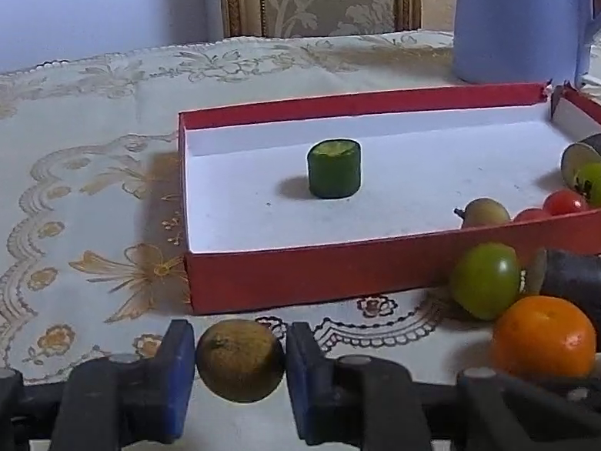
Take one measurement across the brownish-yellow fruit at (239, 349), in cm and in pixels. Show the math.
True size: about 2.1 cm
Edge pixels: (239, 319), (239, 402)
Apparent size = 402 - 319 = 83 px
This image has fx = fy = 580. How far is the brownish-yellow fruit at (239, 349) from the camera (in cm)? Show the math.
Distance = focal length * true size / apparent size = 580 * 2.1 / 83 = 14.7 cm
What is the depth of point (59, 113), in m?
0.537
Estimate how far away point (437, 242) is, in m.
0.256
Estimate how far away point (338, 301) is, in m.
0.270
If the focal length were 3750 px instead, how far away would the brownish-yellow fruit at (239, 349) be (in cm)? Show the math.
Distance = focal length * true size / apparent size = 3750 * 2.1 / 83 = 94.9 cm
